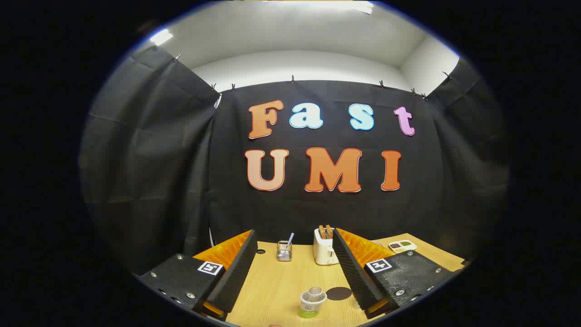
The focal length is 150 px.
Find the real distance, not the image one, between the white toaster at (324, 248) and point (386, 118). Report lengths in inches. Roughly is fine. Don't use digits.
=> Forty-three inches.
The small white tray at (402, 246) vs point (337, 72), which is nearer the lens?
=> The small white tray at (402, 246).
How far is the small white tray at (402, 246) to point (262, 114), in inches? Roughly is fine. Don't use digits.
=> Fifty-four inches.
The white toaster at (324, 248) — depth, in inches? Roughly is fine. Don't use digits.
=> Twenty-one inches.
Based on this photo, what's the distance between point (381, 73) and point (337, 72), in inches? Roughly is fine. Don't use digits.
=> Twenty-two inches.
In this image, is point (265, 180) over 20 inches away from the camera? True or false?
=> True.
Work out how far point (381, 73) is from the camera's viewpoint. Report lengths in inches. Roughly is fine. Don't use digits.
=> Forty-three inches.
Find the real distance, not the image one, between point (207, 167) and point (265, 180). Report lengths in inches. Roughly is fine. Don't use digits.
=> Eighteen inches.
